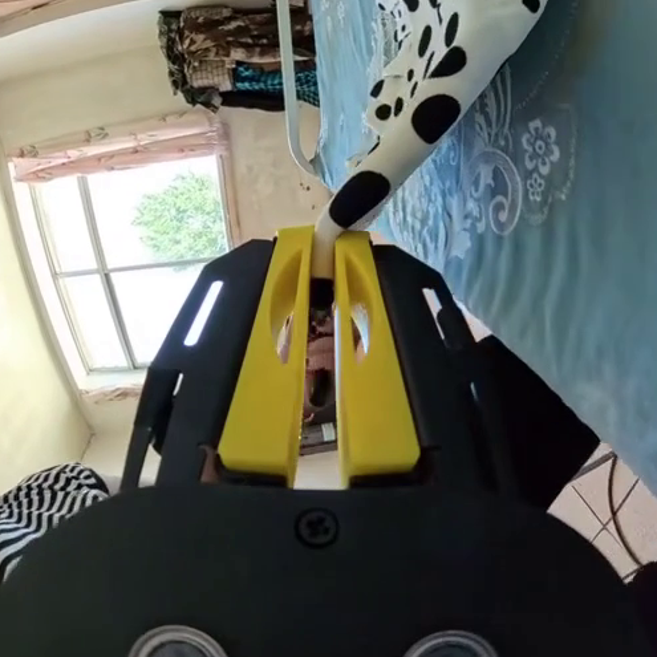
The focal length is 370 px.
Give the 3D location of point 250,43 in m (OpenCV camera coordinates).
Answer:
(-0.448, -1.596, 1.665)

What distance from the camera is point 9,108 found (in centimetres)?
220.4

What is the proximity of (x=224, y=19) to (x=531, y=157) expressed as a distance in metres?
2.227

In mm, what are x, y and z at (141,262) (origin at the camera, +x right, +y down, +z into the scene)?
(-1893, -604, 3437)

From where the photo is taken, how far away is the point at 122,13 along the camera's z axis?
148.9 centimetres

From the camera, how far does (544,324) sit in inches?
9.55

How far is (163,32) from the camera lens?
1670 mm

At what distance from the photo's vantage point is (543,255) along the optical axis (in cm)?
23.6

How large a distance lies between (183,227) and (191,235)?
0.364 ft

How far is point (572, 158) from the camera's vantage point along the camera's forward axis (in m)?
0.188

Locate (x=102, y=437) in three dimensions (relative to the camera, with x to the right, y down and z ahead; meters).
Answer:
(-2.771, 1.494, 4.160)

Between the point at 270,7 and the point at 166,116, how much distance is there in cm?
133.2

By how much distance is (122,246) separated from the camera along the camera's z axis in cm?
330.1

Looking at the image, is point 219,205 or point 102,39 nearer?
point 102,39

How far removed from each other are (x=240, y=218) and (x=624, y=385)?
332.7 cm

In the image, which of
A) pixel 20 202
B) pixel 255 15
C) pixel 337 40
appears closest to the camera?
pixel 337 40

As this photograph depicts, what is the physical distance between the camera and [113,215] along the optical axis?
3.100 meters

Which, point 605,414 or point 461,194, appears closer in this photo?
point 605,414

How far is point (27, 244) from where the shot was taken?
293.3cm

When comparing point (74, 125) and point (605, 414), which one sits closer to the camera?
point (605, 414)

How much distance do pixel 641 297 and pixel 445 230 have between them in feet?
0.785

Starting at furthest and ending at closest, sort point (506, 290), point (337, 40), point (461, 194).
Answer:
point (337, 40) → point (461, 194) → point (506, 290)

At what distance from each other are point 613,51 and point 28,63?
3.619m
